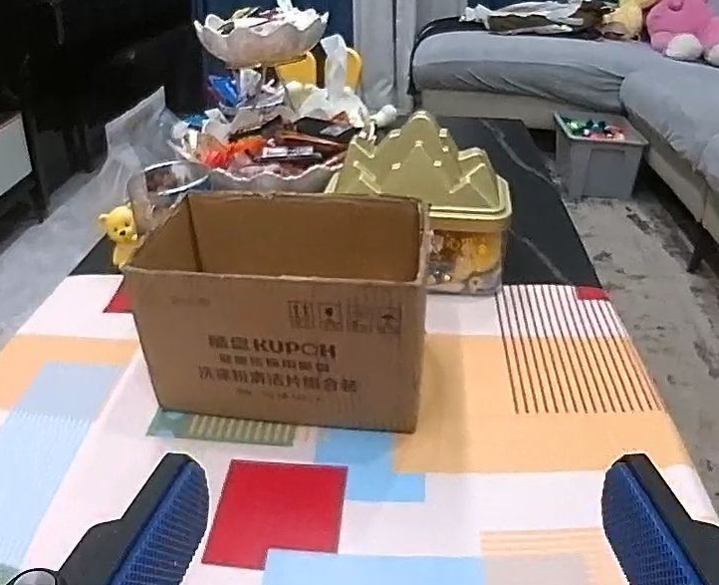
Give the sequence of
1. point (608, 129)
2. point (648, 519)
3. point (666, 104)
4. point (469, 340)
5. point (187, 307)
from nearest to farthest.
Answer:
point (648, 519) < point (187, 307) < point (469, 340) < point (666, 104) < point (608, 129)

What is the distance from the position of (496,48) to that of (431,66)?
0.249 m

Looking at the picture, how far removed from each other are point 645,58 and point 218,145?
183.8 centimetres

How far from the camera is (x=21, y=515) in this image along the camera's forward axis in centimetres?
43.2

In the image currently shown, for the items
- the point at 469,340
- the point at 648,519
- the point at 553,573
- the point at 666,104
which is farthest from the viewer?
the point at 666,104

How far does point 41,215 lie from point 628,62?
2.166 metres

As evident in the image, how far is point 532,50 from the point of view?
6.697 ft

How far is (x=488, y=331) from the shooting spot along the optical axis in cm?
63.8

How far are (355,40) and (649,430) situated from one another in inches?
103.49

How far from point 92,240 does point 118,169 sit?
1.134 metres

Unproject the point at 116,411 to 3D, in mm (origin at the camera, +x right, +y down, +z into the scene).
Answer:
(-233, 112, 546)

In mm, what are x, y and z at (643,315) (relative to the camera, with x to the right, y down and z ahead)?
(667, 55, 1336)

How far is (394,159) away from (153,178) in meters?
0.288

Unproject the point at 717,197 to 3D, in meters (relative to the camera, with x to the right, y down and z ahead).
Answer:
(0.873, -0.233, 1.309)

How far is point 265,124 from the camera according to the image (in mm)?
897

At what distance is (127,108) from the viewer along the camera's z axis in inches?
86.81

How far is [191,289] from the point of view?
1.518 feet

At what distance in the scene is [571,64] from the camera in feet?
6.458

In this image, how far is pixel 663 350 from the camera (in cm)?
122.2

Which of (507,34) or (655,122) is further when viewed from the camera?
(507,34)

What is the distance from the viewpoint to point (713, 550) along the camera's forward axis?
8.4cm

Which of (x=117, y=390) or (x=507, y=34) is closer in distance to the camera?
(x=117, y=390)

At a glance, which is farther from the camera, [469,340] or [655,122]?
[655,122]
